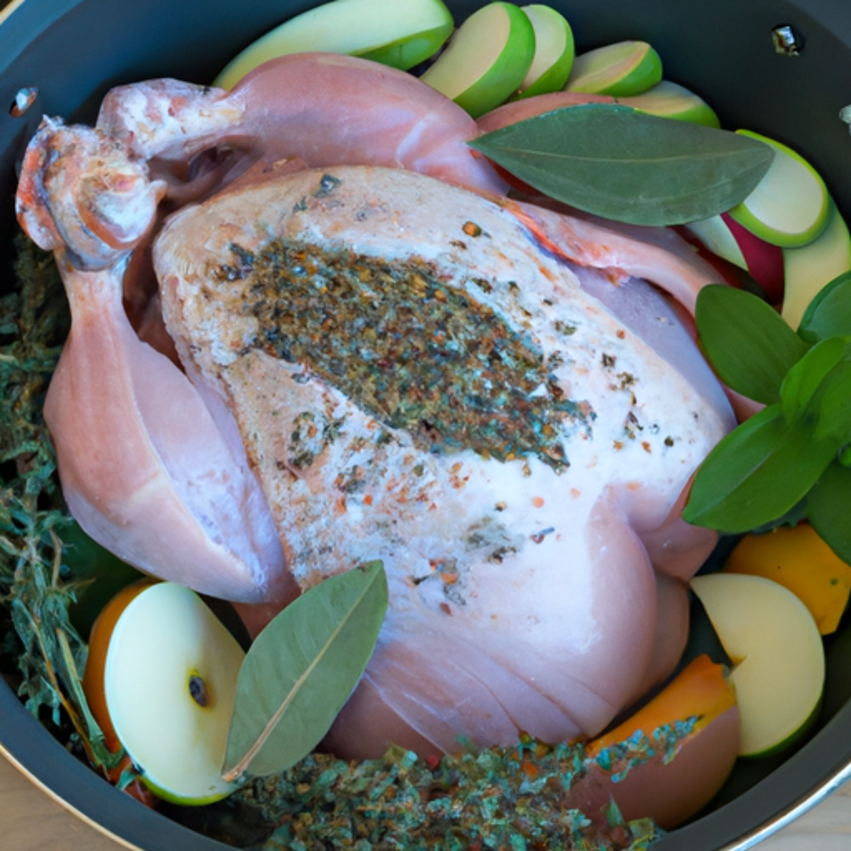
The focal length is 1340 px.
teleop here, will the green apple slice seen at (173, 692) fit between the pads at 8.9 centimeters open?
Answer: yes
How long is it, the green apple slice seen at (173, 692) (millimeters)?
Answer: 71 millimeters
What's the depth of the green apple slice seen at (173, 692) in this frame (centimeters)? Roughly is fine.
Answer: 43 centimeters
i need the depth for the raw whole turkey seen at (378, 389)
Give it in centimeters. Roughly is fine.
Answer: 41 centimeters
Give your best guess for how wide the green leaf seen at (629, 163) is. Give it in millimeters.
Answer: 36 millimeters
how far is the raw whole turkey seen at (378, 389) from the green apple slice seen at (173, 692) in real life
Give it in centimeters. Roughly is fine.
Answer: 12 centimeters
